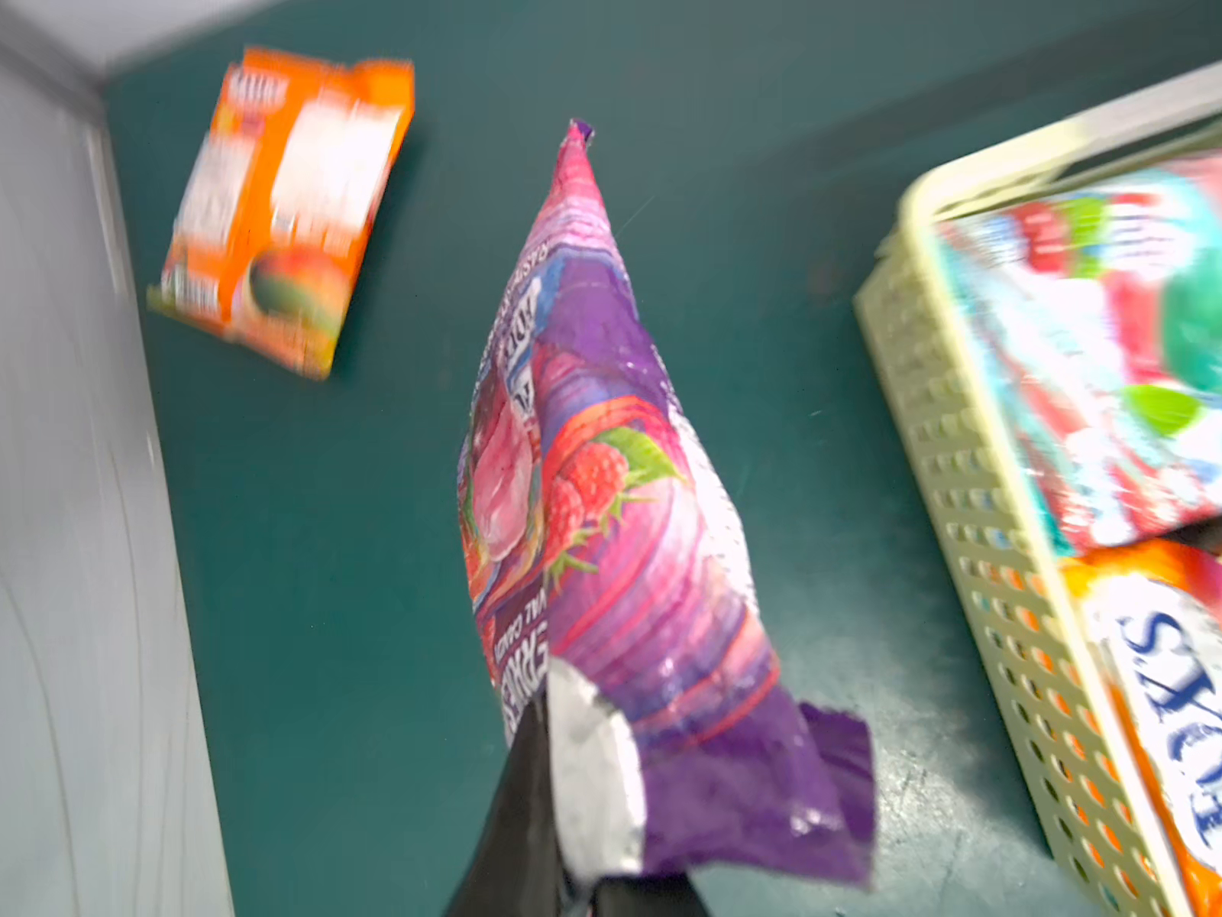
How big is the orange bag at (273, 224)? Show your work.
Real size ≈ 17.0 cm
Opposite edges: (236, 341), (326, 62)
Size in the image = √((326 - 236)² + (341 - 62)²) = 293 px
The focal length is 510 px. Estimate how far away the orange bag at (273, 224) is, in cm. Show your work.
Depth = focal length · real size / size in the image = 510 · 17.0 / 293 = 29.6 cm
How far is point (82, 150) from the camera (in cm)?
36.3
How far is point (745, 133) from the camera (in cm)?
28.7
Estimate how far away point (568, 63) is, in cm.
30.8
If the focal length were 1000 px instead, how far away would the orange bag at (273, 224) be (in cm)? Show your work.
Depth = focal length · real size / size in the image = 1000 · 17.0 / 293 = 58.0 cm
